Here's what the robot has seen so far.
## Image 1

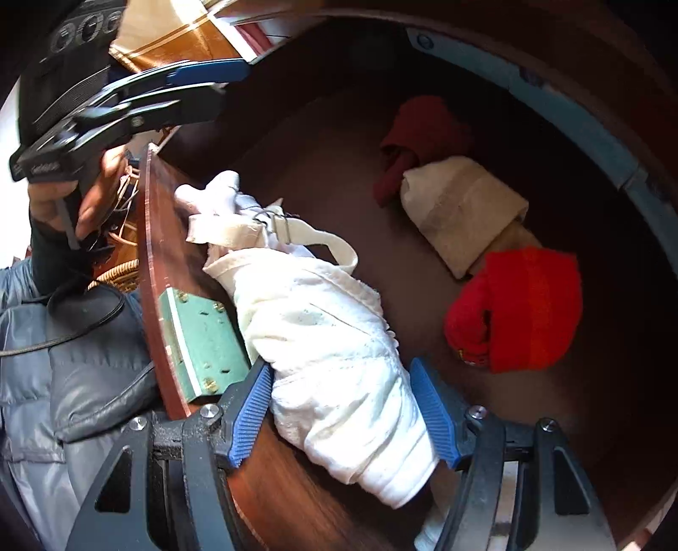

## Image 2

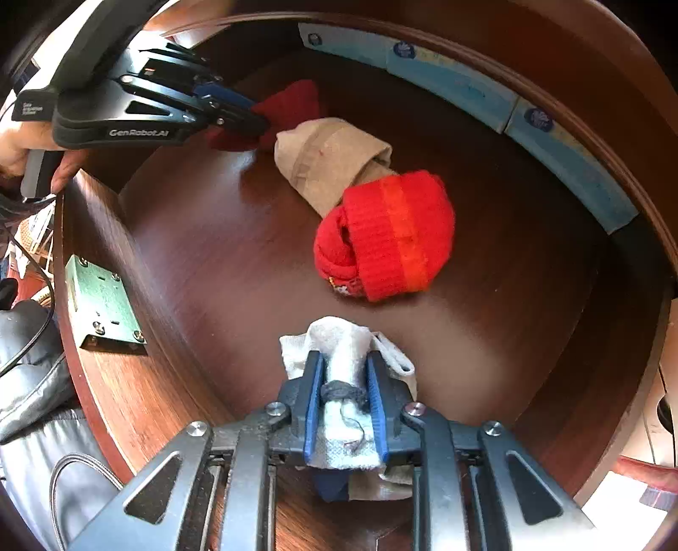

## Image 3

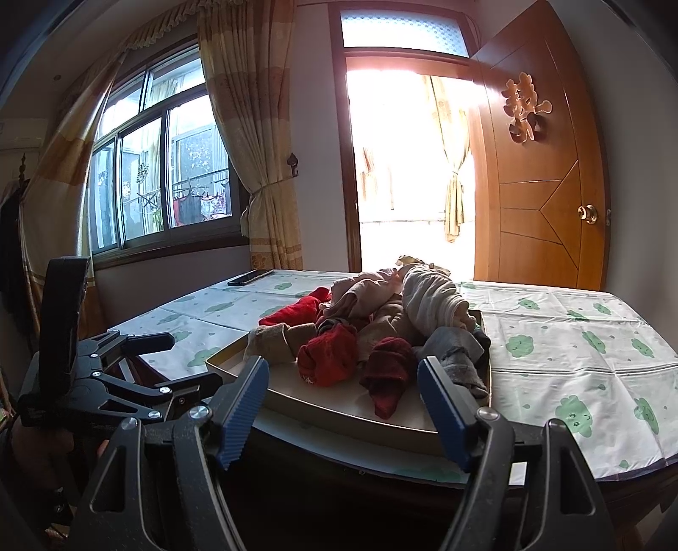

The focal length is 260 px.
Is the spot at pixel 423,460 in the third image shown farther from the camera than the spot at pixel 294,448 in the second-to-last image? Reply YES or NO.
YES
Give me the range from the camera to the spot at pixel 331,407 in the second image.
8.7 cm
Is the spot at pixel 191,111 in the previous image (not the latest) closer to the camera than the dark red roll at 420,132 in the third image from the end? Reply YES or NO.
YES
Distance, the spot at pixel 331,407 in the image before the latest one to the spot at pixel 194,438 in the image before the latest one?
4.9 cm
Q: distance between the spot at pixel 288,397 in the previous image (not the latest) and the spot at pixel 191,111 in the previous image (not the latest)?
14.9 cm
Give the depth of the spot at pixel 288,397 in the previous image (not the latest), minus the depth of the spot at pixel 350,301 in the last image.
-24.0 cm
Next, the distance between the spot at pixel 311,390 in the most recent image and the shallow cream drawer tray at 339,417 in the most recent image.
7.8 cm
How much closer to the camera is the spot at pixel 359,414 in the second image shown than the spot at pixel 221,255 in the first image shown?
3.3 cm
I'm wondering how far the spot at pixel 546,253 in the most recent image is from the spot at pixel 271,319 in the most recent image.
94.2 cm
